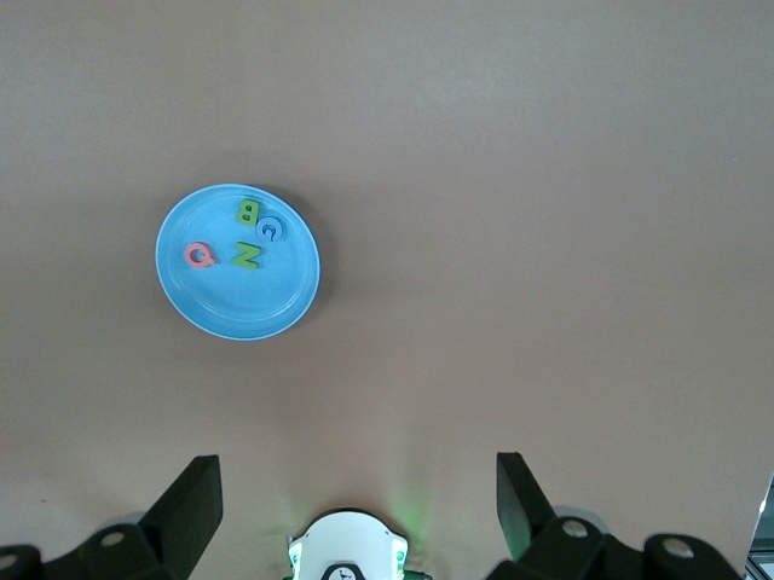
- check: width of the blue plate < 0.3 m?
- Yep.
